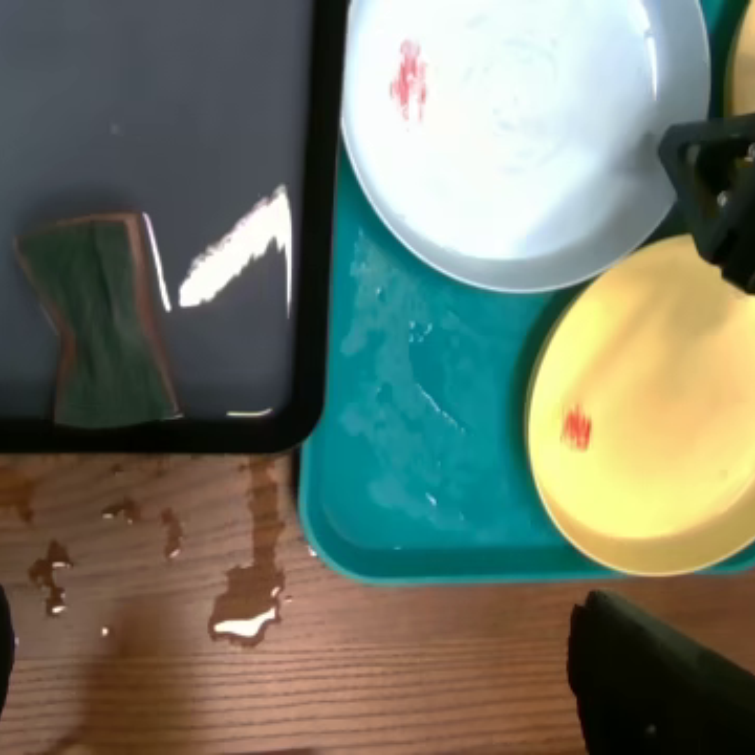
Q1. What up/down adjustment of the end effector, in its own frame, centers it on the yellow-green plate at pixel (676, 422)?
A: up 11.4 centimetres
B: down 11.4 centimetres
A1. B

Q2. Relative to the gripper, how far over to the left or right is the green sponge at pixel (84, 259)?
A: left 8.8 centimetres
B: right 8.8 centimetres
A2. A

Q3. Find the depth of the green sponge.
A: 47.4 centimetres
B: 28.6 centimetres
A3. B

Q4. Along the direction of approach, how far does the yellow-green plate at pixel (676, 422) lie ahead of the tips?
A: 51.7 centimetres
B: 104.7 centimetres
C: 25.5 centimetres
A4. C

